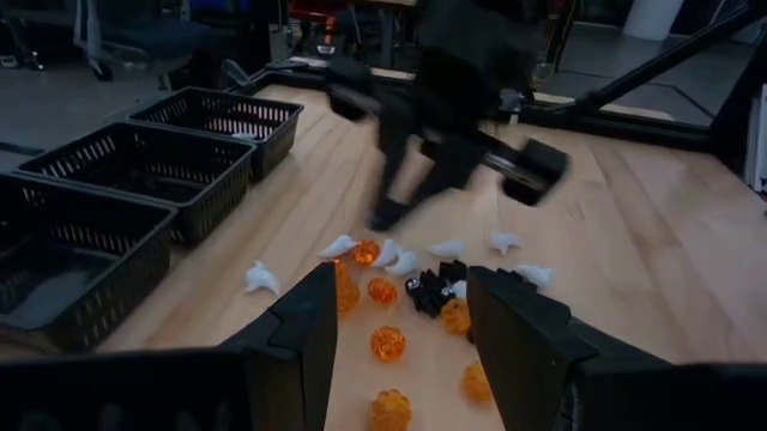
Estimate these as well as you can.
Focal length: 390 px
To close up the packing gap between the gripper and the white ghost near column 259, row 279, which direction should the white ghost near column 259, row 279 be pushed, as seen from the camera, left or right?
Right
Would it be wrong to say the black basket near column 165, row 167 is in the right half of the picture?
Yes
